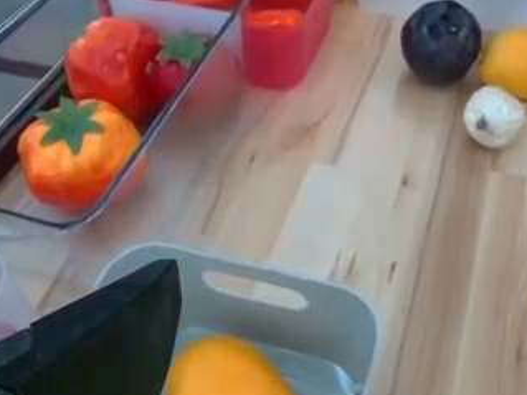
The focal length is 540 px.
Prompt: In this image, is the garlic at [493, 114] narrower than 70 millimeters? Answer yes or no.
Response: yes

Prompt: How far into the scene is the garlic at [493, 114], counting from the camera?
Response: 39.3 centimeters

